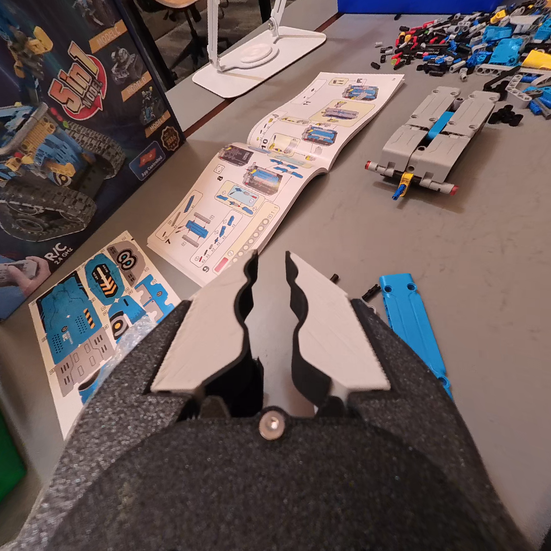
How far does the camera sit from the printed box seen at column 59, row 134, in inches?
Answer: About 9.0in from the camera.
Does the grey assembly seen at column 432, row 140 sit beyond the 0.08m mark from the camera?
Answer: yes
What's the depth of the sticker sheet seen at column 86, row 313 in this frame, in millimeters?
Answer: 235mm, roughly.
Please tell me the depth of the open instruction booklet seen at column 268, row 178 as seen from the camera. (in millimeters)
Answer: Maybe 245mm.
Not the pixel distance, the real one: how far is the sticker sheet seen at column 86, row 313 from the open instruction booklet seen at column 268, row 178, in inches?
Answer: That's roughly 9.1in.
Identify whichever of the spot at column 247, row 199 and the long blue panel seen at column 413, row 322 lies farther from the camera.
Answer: the spot at column 247, row 199
